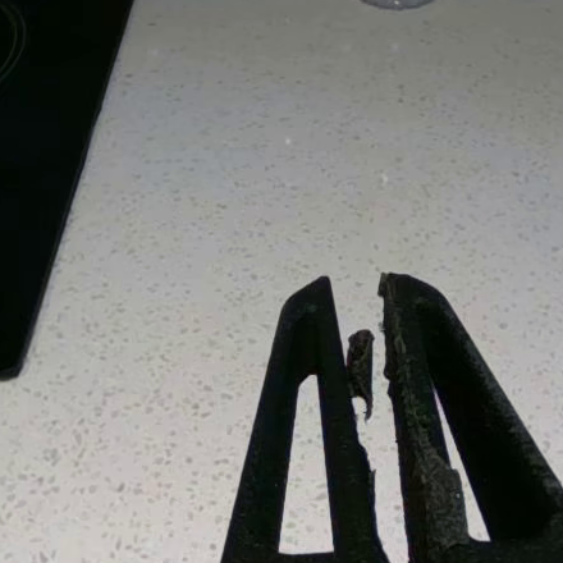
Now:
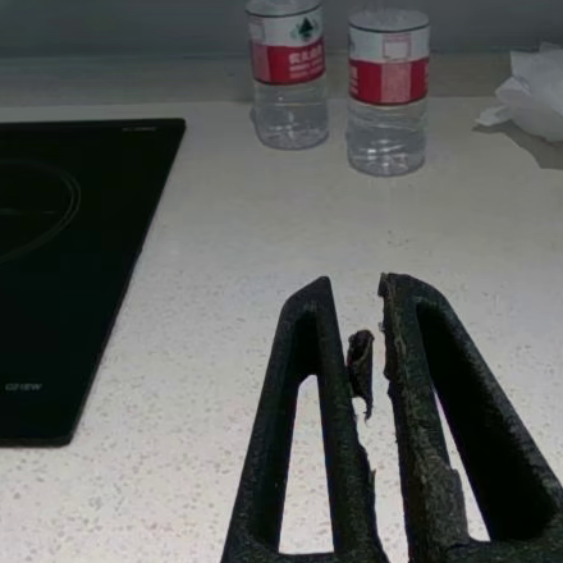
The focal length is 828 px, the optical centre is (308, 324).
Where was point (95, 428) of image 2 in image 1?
[48, 353]
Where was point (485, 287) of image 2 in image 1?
[516, 164]
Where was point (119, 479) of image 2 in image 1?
[78, 424]
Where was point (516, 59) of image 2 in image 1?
out of view
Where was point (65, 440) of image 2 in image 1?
[13, 371]
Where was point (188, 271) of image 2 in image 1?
[158, 139]
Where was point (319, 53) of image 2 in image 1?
out of view
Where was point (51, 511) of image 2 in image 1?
out of view
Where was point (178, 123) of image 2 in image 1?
out of view
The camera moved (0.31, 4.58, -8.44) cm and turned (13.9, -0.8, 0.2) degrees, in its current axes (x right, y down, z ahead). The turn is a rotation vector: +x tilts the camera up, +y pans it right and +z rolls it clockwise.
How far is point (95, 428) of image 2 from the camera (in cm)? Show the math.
Same point in image 1: (48, 353)
Lens distortion: small
With the camera's turn undone = (48, 353) rotated by (-13.9, 0.8, -0.2) degrees = (51, 560)
Parallax in y = 560 - 428 = 132 px
Pixels from centre = 560 - 324 = 236 px
Depth = (focal length · move down - pixels from centre · move ahead) / parallax = (828 · 4.58 - 236 · (-8.44)) / 132 = (3792.24 - (-1991.84)) / 132 = 5784.08 / 132 = 43.8 cm
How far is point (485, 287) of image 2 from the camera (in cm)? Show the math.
Same point in image 1: (516, 164)
Lens distortion: small
With the camera's turn undone = (516, 164) rotated by (-13.9, 0.8, -0.2) degrees = (525, 366)
Parallax in y = 366 - 287 = 79 px
Pixels from centre = 366 - 324 = 42 px
Depth = (focal length · move down - pixels from centre · move ahead) / parallax = (828 · 4.58 - 42 · (-8.44)) / 79 = (3792.24 - (-354.48)) / 79 = 4146.72 / 79 = 52.5 cm
